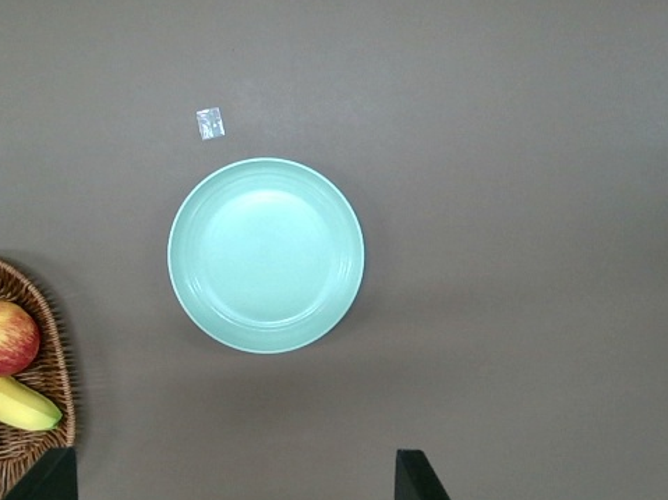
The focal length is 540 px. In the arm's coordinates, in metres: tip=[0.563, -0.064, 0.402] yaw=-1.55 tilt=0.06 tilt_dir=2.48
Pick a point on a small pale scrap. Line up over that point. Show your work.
Small pale scrap: pixel (212, 123)
Spot straight below the gripper: (277, 264)
Offset right in the picture: about -0.065 m
Offset up in the picture: about 0.146 m
Picture right, in the arm's axes = (cos(yaw), sin(yaw)) = (cos(-1.55), sin(-1.55)) = (0.021, -1.000)
Picture up, in the arm's axes = (-sin(yaw), cos(yaw)) = (1.000, 0.021)
Move = offset right * picture right + offset up * picture up = -0.065 * (0.021, -1.000) + 0.146 * (1.000, 0.021) = (0.145, 0.068) m
Target = tip + move = (0.563, -0.064) + (0.145, 0.068) = (0.708, 0.004) m
Length of the move = sqrt(0.145^2 + 0.068^2) = 0.160 m
Already lined up (within 0.02 m)? 0.160 >= 0.02, so no
